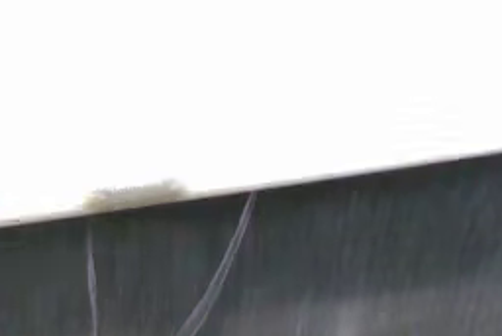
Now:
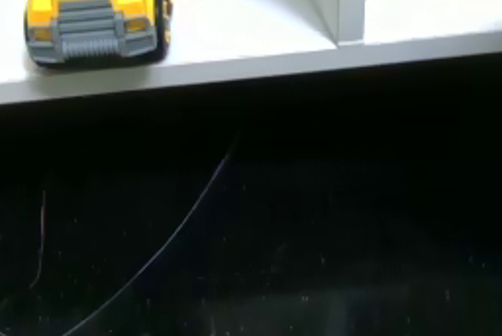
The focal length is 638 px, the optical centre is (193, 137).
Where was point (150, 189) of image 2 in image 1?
[178, 247]
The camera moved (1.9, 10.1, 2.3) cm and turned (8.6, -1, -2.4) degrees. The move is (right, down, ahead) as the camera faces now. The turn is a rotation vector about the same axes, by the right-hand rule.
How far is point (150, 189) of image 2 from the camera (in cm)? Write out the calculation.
Match in image 1: (178, 247)
Lens distortion: small
With the camera's turn undone = (178, 247) rotated by (-8.6, 1, 2.4) degrees = (182, 348)
Shift in y = 348 - 189 = 159 px
Pixels from centre = 348 - 137 = 211 px
Depth = (focal length * move down - pixels from centre * move ahead) / shift = (638 * 10.1 - 211 * 2.3) / 159 = (6443.8 - 485.3) / 159 = 5958.5 / 159 = 37.5 cm
